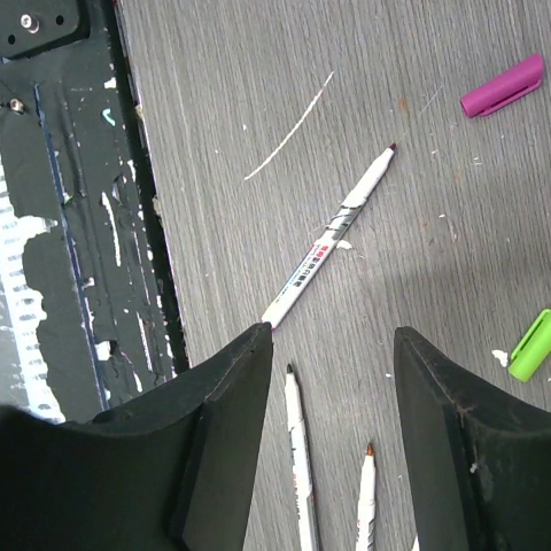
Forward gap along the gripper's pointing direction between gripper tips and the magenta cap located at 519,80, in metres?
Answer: Moving straight along its axis, the tool tip reaches the level of the magenta cap located at 519,80 after 0.136 m.
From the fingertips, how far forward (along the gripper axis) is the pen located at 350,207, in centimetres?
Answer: To be level with the pen located at 350,207, the gripper must still advance 10.9 cm.
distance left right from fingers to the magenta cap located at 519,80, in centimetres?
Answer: The left-right offset of the magenta cap located at 519,80 with respect to the end effector is 9.2 cm to the right.
